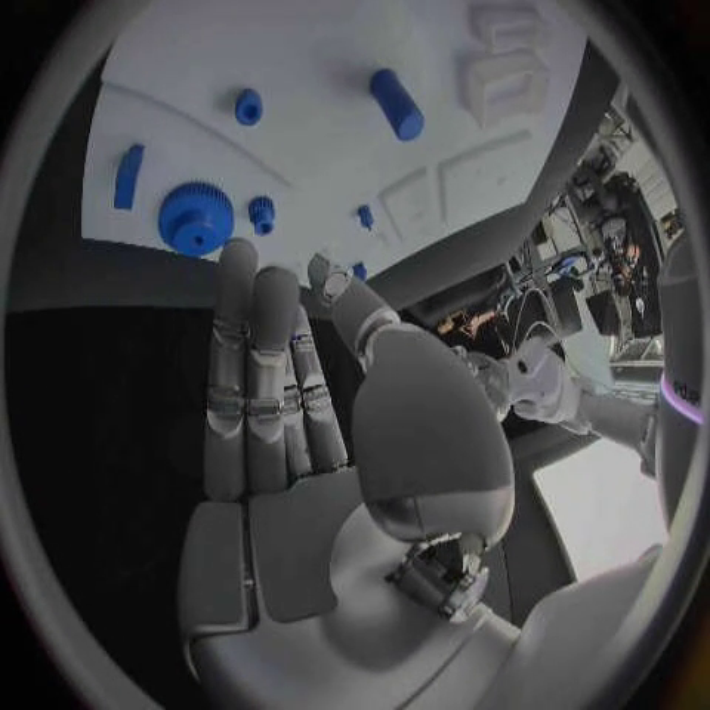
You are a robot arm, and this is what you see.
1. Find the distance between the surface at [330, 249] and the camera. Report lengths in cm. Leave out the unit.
23.6
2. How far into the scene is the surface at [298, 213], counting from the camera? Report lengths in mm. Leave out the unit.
163
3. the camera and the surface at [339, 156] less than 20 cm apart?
Yep
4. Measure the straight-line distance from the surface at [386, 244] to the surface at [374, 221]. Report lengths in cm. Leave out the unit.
6.3
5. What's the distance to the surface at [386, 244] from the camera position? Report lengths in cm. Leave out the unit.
26.7
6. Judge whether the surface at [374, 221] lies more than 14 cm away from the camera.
Yep
